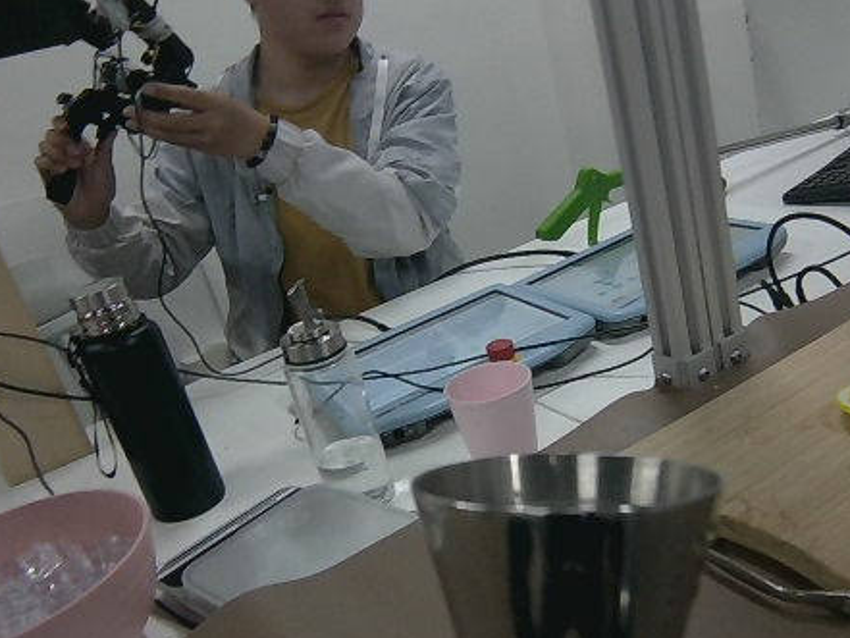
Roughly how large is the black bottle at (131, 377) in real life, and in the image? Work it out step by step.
Actual span ≈ 22.7 cm
Edges: (91, 285), (193, 516)
Span in pixels = √((193 - 91)² + (516 - 285)²) = 253 px
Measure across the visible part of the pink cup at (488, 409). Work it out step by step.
Actual span ≈ 6.6 cm
Edges: (454, 413), (532, 404)
Span in pixels = √((532 - 454)² + (413 - 404)²) = 79 px
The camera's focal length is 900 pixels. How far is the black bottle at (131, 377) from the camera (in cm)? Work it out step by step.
Distance from the camera = focal length × actual span / span in pixels = 900 × 22.7 / 253 = 80.8 cm
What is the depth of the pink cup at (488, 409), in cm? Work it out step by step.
Distance from the camera = focal length × actual span / span in pixels = 900 × 6.6 / 79 = 75.2 cm
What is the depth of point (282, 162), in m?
1.100
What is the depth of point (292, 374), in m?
0.719
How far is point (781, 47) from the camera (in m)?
2.416
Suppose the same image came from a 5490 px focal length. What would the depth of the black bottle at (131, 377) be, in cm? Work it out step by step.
Distance from the camera = focal length × actual span / span in pixels = 5490 × 22.7 / 253 = 492.6 cm
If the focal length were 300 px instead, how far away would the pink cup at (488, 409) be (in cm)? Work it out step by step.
Distance from the camera = focal length × actual span / span in pixels = 300 × 6.6 / 79 = 25.1 cm
